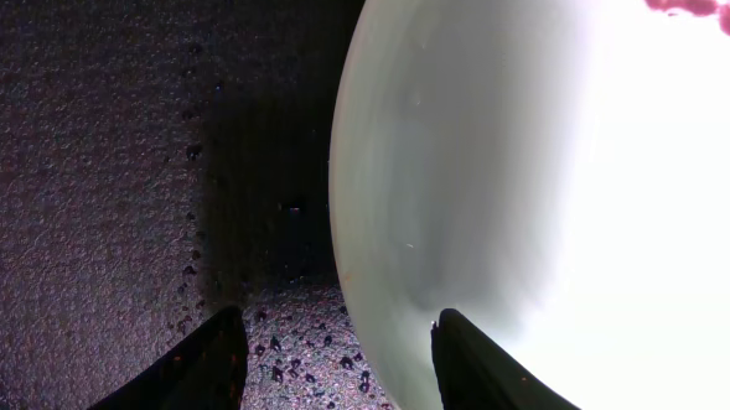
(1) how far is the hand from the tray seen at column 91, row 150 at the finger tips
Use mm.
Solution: 75 millimetres
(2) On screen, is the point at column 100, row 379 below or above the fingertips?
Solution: below
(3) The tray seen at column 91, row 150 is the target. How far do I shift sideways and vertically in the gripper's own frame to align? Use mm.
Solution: left 61 millimetres; up 37 millimetres
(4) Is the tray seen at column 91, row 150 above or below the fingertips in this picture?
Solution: above
